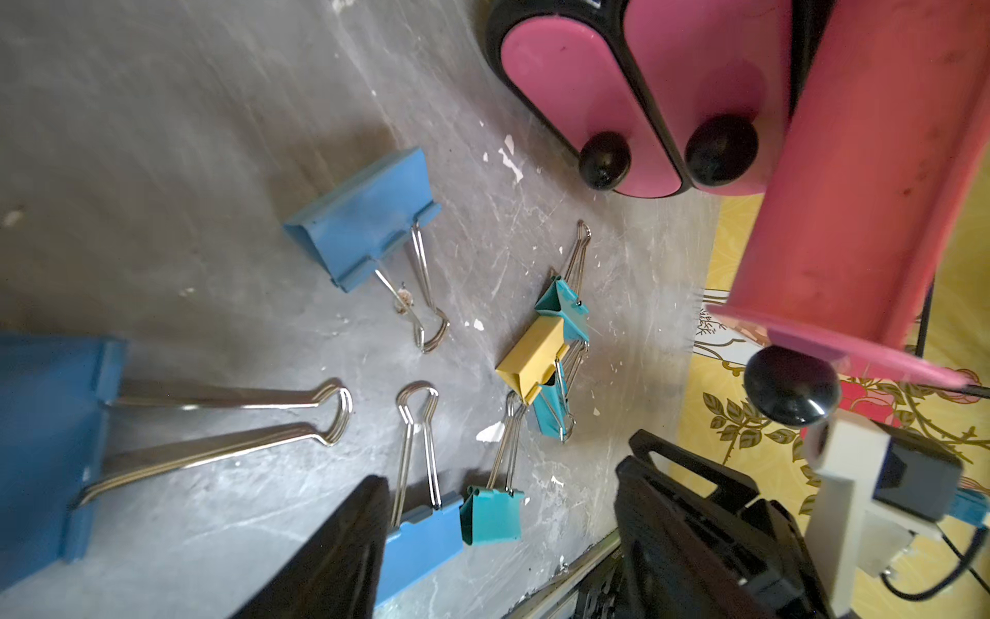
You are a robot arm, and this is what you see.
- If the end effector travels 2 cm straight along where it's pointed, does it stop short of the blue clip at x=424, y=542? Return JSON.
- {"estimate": true}
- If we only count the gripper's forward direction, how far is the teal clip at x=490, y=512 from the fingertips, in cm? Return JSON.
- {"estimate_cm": 6.3}
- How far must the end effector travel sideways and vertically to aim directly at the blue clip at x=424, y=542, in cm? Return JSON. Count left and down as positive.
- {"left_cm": 3.3, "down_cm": 7.5}
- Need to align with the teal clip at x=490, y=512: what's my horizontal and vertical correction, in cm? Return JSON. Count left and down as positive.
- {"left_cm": 0.4, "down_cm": 10.3}
